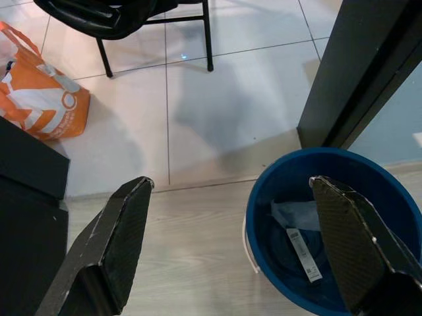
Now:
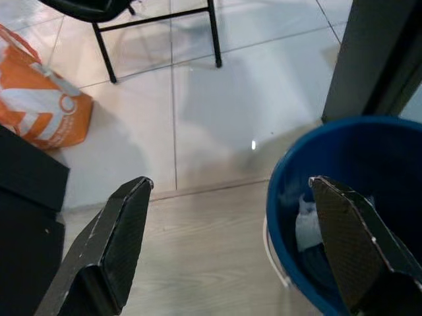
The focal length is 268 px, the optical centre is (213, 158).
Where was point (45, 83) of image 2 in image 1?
[50, 83]
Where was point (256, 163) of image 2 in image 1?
[239, 164]
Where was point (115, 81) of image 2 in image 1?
[111, 75]
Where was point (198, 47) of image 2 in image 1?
[191, 48]
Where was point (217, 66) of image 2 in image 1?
[209, 70]
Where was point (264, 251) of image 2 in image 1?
[241, 240]
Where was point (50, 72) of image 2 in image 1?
[53, 71]
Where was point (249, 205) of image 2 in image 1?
[232, 201]
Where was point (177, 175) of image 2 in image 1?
[169, 171]
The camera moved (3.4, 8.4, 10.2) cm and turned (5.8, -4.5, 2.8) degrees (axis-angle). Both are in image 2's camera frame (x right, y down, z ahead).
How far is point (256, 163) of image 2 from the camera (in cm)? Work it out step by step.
Match in image 1: (239, 164)
Lens distortion: small
Without the rotation = (239, 164) rotated by (-5.8, 4.5, -2.8) degrees = (262, 190)
Disparity in y = 190 - 163 = 27 px
Pixels from centre = 190 - 158 = 32 px
Depth = (focal length · move down - pixels from centre · move ahead) / disparity = (268 · 8.4 - 32 · 10.2) / 27 = (2251.2 - 326.4) / 27 = 1924.8 / 27 = 71.3 cm
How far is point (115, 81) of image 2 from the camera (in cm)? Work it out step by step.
Match in image 1: (111, 75)
Lens distortion: small
Without the rotation = (111, 75) rotated by (-5.8, 4.5, -2.8) degrees = (134, 110)
Disparity in y = 110 - 81 = 29 px
Pixels from centre = 110 - 158 = -48 px
Depth = (focal length · move down - pixels from centre · move ahead) / disparity = (268 · 8.4 - (-48) · 10.2) / 29 = (2251.2 - (-489.6)) / 29 = 2740.8 / 29 = 94.5 cm
